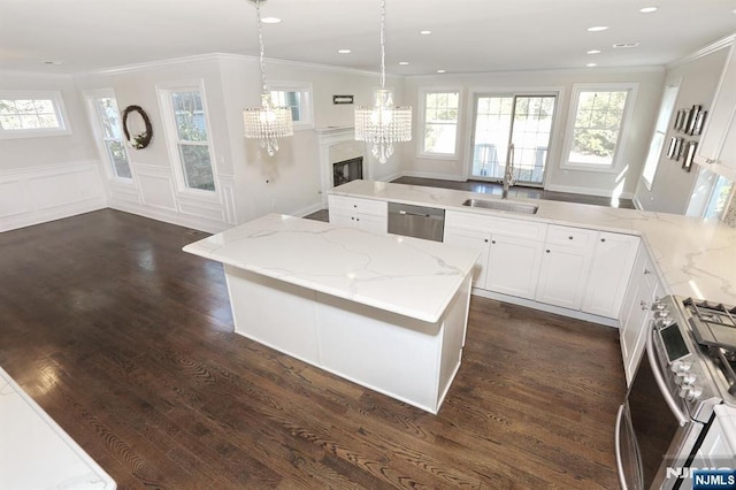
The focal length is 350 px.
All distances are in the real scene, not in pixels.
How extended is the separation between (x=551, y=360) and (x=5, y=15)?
14.3ft

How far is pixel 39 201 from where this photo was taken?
5.70m

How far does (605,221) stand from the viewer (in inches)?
111

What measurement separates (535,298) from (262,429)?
2.47m

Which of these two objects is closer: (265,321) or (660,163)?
(265,321)

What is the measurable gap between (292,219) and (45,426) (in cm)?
204

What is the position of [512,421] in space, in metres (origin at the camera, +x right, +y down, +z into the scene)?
(0.86, 1.05, 2.11)

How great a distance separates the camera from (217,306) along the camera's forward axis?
332 cm

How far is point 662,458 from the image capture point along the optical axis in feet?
4.33

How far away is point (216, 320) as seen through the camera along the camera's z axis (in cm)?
312

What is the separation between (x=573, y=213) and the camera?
302cm

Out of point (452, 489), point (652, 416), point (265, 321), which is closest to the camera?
point (652, 416)

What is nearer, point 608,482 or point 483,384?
point 608,482

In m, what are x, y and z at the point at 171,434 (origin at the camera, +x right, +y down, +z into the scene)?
(-1.15, 1.11, 2.06)

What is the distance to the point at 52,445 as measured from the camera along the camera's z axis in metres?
1.04

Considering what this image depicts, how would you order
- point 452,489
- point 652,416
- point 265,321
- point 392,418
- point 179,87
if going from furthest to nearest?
1. point 179,87
2. point 265,321
3. point 392,418
4. point 452,489
5. point 652,416

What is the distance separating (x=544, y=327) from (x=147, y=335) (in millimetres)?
3334

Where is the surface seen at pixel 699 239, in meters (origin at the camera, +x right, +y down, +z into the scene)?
(2.30, -0.04, 2.45)

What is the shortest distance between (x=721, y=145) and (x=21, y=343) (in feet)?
19.0

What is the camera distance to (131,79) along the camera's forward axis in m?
5.09

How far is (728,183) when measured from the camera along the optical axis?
3.00 metres

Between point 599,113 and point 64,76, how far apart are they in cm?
925

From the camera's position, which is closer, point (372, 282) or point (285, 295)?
point (372, 282)
